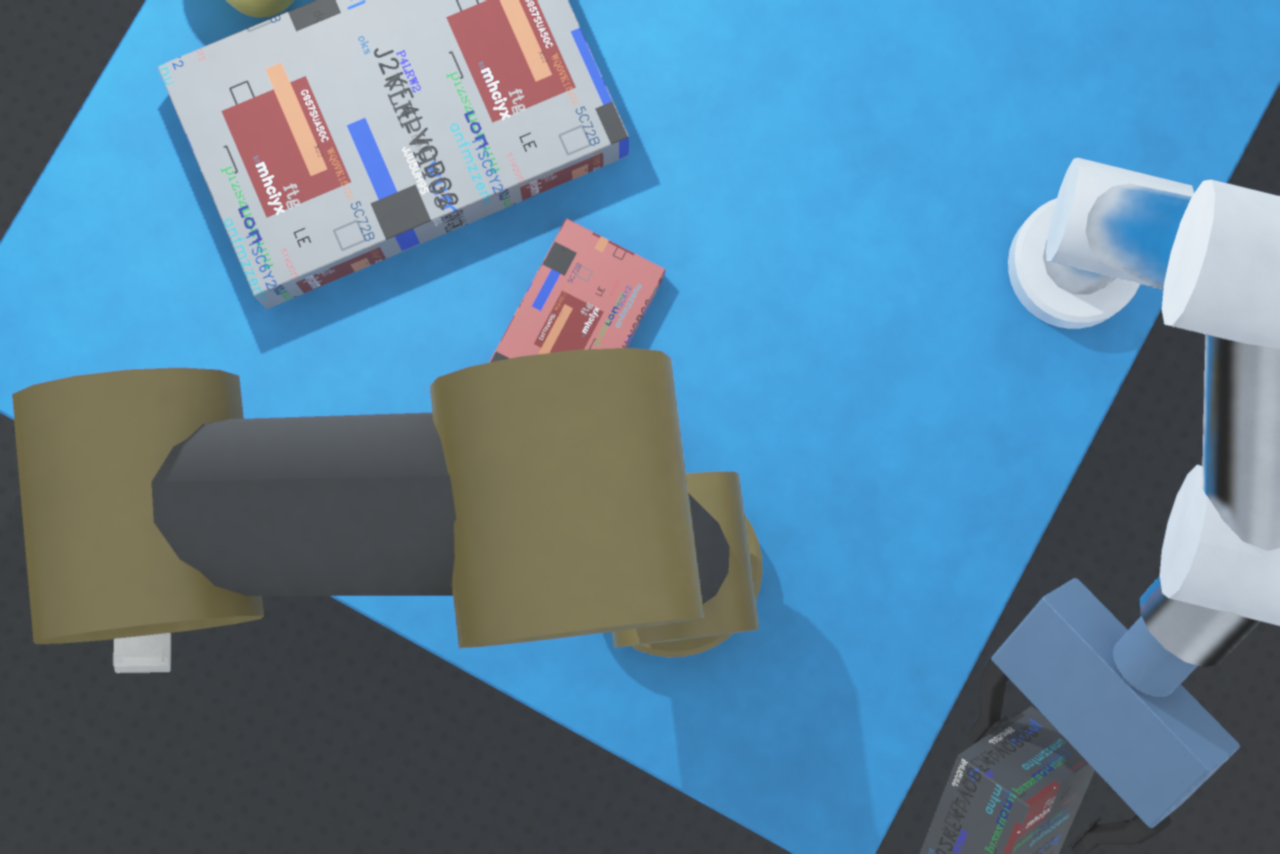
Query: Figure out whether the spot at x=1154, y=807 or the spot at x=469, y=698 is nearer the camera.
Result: the spot at x=1154, y=807
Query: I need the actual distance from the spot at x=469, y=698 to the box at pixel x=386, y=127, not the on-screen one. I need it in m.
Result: 0.87 meters
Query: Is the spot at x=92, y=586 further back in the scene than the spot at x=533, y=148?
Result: no
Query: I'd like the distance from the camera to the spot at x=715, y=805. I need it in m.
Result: 1.54 meters
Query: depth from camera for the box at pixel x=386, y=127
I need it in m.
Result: 1.54 meters
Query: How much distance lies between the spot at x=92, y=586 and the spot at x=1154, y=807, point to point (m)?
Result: 0.65 meters
